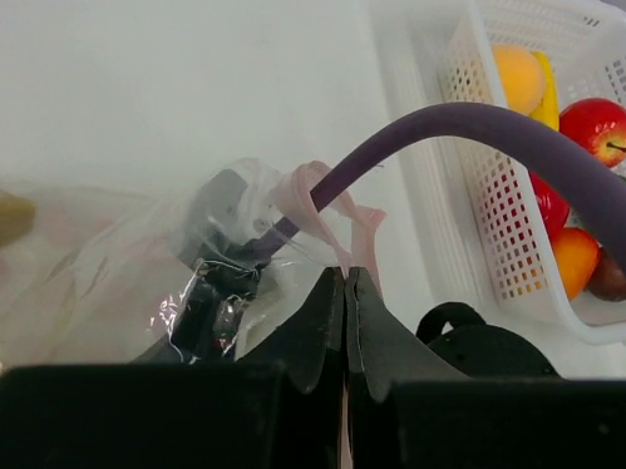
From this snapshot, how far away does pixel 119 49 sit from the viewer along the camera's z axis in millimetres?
391

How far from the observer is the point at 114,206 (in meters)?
0.35

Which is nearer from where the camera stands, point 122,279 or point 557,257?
point 122,279

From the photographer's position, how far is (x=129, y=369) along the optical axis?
3.5 cm

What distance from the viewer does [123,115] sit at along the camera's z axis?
376 millimetres

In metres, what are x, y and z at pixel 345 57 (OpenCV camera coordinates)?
(0.032, -0.176, 0.478)

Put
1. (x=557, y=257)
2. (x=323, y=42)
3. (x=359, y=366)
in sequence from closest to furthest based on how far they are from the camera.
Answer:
(x=359, y=366) → (x=557, y=257) → (x=323, y=42)

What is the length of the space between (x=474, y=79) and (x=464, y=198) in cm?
11.6

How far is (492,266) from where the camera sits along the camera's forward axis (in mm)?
455

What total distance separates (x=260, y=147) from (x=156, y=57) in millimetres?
110

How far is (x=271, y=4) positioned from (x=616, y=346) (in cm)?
49.8

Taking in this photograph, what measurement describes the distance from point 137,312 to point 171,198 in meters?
0.09

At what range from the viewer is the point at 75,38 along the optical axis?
14.94 inches

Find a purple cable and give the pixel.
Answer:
[499,142]

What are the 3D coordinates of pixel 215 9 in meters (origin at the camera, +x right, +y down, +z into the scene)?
(-0.087, -0.202, 0.436)

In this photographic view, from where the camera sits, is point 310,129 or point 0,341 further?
point 310,129

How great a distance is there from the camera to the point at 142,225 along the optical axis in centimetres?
35.8

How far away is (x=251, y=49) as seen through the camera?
437 millimetres
